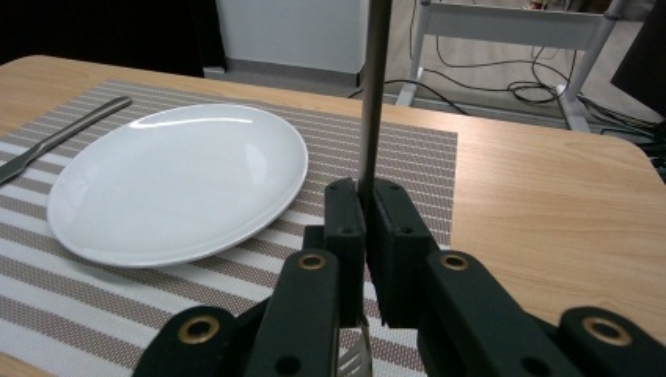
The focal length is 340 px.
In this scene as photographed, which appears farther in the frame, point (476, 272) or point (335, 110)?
point (335, 110)

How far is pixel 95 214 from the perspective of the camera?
25.7 centimetres

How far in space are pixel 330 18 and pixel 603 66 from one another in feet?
5.57

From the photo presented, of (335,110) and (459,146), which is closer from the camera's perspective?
(459,146)

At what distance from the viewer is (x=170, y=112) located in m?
0.35

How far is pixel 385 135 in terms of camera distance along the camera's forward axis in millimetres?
343

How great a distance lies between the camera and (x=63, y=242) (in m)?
0.22

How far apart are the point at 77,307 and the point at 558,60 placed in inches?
99.62

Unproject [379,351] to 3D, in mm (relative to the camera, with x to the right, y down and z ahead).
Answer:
(26, 90, 188)

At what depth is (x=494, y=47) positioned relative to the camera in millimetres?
2198

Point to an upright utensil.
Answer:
(376, 87)

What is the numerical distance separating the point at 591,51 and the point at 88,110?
6.126 feet

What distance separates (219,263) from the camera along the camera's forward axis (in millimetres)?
232

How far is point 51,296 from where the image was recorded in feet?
0.70

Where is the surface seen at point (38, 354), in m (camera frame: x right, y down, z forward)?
(-0.163, 0.092, 0.188)

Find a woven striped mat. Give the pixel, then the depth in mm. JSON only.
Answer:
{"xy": [409, 154], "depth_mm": 319}

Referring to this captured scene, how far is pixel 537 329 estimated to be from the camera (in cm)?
5.2

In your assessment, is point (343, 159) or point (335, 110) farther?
point (335, 110)

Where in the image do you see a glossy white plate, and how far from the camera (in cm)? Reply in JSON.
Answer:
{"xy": [176, 184], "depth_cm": 28.6}

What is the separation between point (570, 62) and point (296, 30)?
1.64 metres
